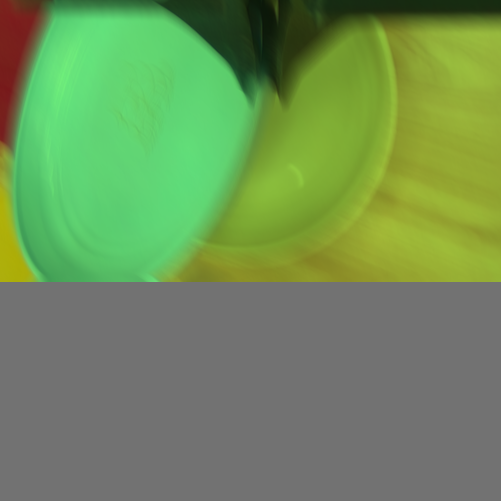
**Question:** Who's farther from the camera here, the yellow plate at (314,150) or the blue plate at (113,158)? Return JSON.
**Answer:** {"value": "yellow plate"}

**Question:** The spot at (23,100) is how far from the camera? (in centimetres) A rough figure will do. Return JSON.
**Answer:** {"value_cm": 22}

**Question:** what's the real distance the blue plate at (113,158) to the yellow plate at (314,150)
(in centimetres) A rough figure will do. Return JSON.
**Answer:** {"value_cm": 12}

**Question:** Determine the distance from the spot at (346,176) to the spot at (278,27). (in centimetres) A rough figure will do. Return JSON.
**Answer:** {"value_cm": 18}

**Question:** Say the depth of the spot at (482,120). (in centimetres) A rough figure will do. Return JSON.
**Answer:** {"value_cm": 21}

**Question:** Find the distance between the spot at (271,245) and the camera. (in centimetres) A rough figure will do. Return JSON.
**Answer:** {"value_cm": 26}

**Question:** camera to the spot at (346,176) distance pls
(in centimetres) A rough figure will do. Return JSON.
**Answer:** {"value_cm": 24}

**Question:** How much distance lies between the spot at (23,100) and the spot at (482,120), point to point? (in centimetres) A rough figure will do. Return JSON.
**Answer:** {"value_cm": 26}

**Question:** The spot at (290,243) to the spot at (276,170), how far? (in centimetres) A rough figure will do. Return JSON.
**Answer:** {"value_cm": 5}

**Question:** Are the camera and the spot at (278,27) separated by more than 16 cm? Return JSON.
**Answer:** {"value": false}

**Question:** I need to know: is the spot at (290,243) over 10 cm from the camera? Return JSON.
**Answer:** {"value": true}

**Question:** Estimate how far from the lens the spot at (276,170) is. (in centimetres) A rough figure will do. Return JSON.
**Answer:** {"value_cm": 26}

